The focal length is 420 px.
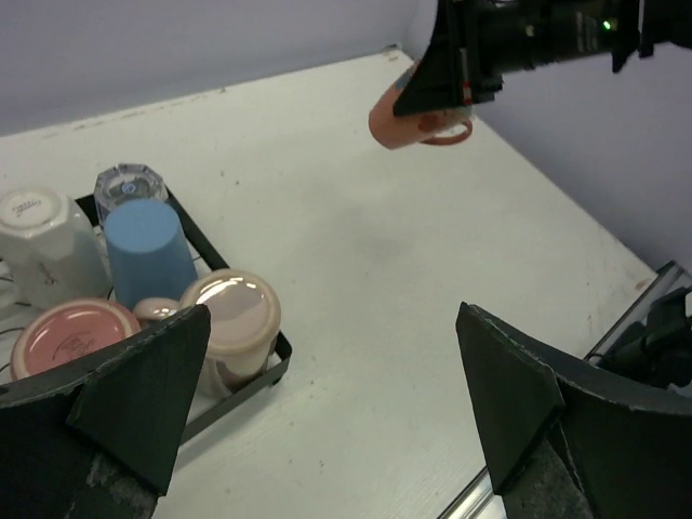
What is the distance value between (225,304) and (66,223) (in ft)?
0.532

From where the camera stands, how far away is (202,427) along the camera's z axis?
15.45 inches

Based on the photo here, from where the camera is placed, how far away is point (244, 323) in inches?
13.48

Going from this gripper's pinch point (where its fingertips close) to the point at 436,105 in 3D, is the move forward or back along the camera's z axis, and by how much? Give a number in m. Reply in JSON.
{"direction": "forward", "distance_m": 0.265}

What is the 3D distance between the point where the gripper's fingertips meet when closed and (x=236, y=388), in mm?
286

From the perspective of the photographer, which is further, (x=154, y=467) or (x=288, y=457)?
(x=288, y=457)

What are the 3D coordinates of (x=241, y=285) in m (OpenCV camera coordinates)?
(-0.095, 0.020, 0.361)

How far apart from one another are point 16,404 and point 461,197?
2.299ft

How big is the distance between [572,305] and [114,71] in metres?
0.772

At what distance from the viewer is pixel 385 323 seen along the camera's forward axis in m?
0.542

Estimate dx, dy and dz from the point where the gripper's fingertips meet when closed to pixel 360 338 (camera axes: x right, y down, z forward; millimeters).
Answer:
(18, 70, 373)

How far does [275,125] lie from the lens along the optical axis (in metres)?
0.700

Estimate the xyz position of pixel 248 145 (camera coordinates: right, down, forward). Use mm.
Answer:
(-164, -184, 660)

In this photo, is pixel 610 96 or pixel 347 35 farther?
pixel 347 35

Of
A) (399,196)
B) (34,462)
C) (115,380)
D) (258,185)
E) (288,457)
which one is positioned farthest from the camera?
(399,196)

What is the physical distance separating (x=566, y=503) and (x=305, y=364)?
428mm

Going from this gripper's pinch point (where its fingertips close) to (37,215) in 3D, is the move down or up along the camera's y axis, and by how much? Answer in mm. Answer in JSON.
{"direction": "up", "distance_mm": 65}

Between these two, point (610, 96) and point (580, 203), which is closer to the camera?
point (610, 96)

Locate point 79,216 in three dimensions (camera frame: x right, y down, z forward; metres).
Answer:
(-0.251, -0.042, 0.383)

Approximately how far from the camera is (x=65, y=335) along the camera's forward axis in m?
0.305

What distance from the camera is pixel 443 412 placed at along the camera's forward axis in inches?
19.45

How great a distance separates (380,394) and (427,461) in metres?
0.087

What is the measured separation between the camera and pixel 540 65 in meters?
0.352

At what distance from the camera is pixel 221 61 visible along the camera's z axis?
0.718 m

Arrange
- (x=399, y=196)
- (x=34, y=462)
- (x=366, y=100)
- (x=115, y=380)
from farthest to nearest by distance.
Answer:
(x=366, y=100) → (x=399, y=196) → (x=115, y=380) → (x=34, y=462)

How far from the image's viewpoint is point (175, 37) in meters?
0.639

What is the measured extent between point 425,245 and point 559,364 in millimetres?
551
